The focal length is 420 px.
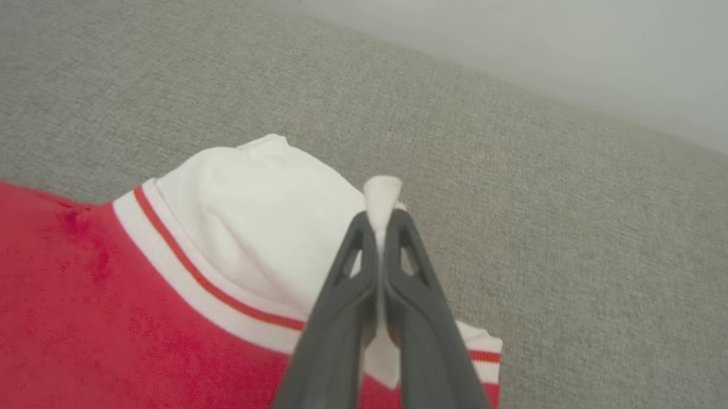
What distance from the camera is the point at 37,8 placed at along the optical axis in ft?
0.809

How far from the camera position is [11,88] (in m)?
0.208

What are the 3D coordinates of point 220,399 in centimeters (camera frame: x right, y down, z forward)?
(-4.8, 6.6, 14.1)

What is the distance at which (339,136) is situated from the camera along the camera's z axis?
0.218 meters

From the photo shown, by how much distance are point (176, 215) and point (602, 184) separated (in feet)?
0.719

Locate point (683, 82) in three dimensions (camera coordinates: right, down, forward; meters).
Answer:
(0.307, -0.119, 0.371)

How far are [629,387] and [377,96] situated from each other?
0.631ft

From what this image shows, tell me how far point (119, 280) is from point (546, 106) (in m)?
0.261

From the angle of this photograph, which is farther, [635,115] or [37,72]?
[635,115]

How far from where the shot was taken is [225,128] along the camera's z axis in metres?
0.210

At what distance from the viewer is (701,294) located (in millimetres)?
195

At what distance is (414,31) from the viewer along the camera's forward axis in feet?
1.407

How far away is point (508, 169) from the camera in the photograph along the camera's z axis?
0.222 metres

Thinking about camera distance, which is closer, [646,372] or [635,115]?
[646,372]

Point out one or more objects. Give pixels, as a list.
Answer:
- white sleeve (258, 214)

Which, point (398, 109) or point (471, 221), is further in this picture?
point (398, 109)

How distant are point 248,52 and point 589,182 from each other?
212 millimetres

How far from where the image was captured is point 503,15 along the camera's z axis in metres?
0.386
